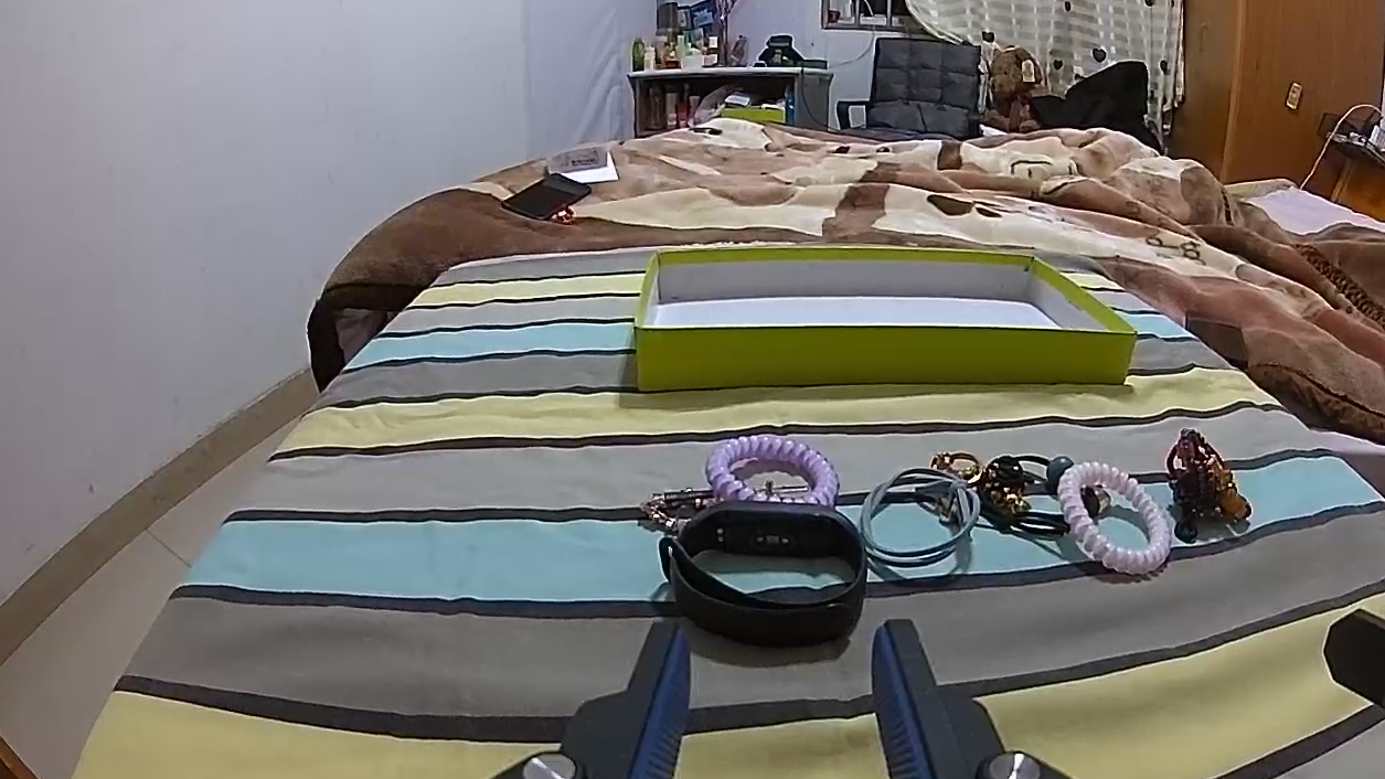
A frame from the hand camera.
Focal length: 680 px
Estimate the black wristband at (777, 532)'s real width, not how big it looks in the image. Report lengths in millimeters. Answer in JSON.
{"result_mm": 65}

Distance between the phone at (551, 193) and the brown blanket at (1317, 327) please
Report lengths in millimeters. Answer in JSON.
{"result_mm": 1118}

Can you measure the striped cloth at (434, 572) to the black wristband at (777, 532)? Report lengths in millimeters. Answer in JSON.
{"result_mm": 123}

